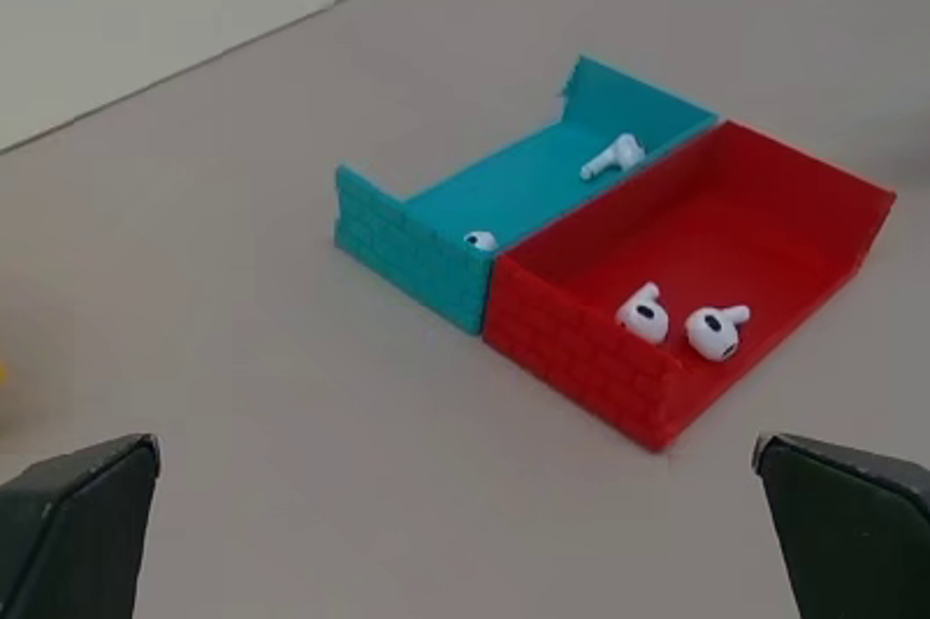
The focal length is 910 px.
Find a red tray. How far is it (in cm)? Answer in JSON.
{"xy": [738, 219], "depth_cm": 36.0}
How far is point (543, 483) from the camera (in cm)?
26.3
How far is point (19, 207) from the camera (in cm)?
34.8
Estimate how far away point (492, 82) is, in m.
0.436
